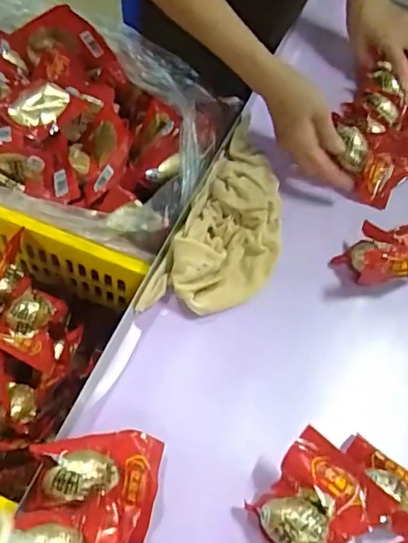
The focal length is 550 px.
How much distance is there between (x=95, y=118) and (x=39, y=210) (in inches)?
7.31

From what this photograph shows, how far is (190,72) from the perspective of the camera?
746 mm

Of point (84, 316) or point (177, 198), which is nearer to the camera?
point (177, 198)

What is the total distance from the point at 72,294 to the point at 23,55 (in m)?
0.358

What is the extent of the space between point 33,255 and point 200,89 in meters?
0.315

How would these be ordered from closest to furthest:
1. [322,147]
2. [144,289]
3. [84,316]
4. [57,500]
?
[57,500], [144,289], [322,147], [84,316]

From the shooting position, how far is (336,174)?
688 mm

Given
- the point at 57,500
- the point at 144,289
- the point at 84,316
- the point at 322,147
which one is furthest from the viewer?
the point at 84,316

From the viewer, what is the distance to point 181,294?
595mm

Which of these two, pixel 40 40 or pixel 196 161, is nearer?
pixel 196 161

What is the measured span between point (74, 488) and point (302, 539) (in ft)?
0.652

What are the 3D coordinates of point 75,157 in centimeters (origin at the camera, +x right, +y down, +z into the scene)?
(-17.6, -15.6, 74.8)

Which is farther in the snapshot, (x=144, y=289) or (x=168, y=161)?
(x=168, y=161)

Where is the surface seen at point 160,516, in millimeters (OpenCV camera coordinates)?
(-41, 228, 506)

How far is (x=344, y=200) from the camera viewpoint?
27.48 inches

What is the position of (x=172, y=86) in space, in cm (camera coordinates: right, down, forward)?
(-4.1, -23.6, 70.1)

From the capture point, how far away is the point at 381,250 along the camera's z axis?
2.017 ft

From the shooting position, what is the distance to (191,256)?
0.595m

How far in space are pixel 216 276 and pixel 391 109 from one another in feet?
1.131

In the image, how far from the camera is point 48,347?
25.67 inches

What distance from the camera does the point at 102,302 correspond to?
771 mm

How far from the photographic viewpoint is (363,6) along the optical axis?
787 mm

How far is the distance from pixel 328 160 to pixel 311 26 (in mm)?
311
